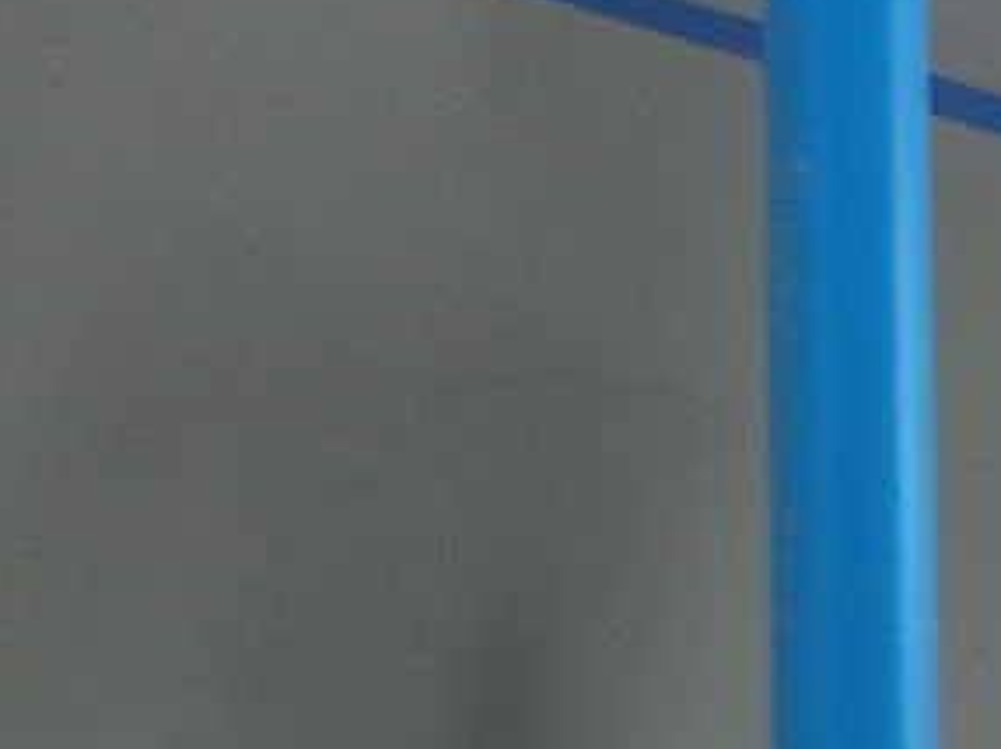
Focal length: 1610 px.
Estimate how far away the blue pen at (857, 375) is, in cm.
15.0
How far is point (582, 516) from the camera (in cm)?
38.8
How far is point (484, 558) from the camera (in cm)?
38.6
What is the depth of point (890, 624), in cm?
14.7
